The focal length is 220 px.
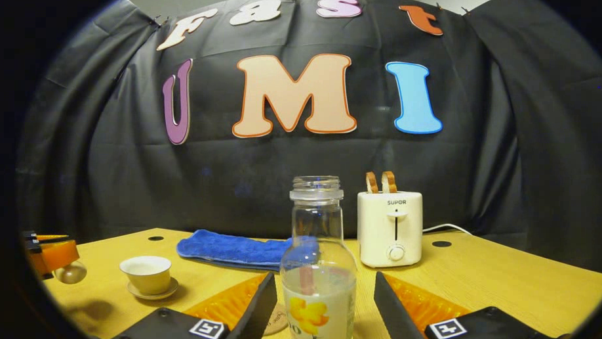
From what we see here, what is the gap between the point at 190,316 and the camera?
2.70 inches

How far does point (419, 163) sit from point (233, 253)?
0.595m

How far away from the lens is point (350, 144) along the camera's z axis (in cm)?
61.6

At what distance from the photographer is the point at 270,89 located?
650mm

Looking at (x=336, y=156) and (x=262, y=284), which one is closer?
(x=262, y=284)

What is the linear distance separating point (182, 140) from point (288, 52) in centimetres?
51.8

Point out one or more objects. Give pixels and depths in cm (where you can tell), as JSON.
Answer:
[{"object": "lifted lid", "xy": [70, 271]}, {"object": "white toaster", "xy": [390, 229], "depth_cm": 36.6}, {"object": "clear water bottle", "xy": [317, 272]}]

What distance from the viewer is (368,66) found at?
2.039 feet

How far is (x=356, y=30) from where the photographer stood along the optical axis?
25.19 inches

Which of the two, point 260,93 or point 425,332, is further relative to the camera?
point 260,93

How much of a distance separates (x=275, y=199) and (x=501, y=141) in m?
0.853

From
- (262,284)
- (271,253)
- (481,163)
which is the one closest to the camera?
(262,284)

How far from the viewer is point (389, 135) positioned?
60.1cm

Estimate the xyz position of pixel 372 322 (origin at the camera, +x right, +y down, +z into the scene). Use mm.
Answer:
(84, 222, 191)

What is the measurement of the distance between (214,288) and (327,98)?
2.091 feet

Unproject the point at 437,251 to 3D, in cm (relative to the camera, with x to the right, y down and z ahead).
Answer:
(34.5, 23.6, 41.7)

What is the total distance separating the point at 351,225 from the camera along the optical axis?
614 mm

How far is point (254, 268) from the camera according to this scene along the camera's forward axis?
0.392 metres
